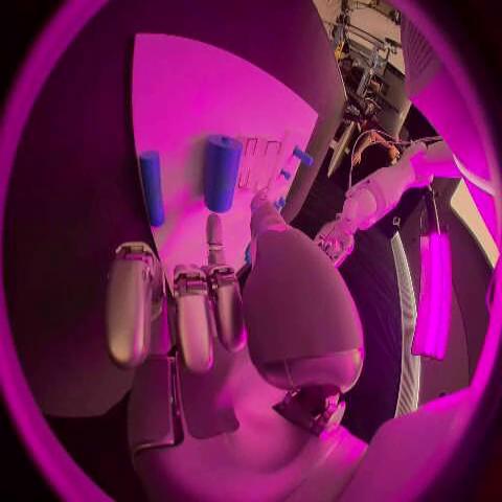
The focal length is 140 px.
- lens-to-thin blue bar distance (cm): 8.5
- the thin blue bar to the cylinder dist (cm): 6.0
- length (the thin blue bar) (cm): 5.2
